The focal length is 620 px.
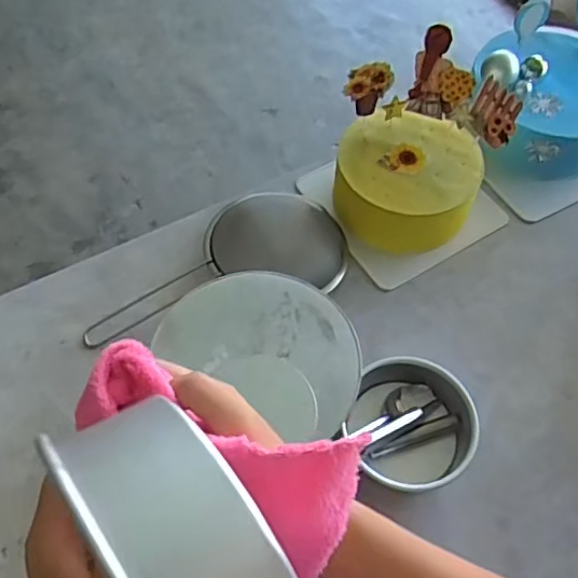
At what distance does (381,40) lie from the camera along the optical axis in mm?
2078

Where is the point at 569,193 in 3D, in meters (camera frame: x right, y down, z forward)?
(0.373, -0.127, 0.822)

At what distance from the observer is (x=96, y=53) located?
1976 mm

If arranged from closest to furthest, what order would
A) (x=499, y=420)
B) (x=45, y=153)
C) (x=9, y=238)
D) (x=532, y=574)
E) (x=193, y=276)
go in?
(x=532, y=574) < (x=499, y=420) < (x=193, y=276) < (x=9, y=238) < (x=45, y=153)

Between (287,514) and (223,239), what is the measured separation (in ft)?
1.690

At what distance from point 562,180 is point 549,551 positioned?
45.8 cm

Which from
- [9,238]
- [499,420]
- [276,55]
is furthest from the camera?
[276,55]

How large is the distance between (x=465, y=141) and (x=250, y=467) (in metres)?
0.606

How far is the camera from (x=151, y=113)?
6.093 ft

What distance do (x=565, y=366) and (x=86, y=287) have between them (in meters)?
0.564

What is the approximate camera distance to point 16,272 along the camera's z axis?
1547 mm

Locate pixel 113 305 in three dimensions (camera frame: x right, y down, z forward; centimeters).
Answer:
(-21.0, 2.0, 74.3)

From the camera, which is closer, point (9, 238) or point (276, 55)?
point (9, 238)

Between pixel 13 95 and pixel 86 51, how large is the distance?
27.7 centimetres

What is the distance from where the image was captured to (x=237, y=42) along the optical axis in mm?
2055

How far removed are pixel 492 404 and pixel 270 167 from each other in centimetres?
114.4

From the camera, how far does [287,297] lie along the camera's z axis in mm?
660

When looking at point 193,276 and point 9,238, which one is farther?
point 9,238

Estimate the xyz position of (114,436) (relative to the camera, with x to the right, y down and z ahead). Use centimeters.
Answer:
(-6.4, 5.4, 22.9)

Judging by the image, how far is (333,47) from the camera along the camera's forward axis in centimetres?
188.2

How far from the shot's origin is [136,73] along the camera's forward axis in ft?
6.373

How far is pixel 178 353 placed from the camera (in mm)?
626

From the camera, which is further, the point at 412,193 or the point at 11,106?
the point at 11,106
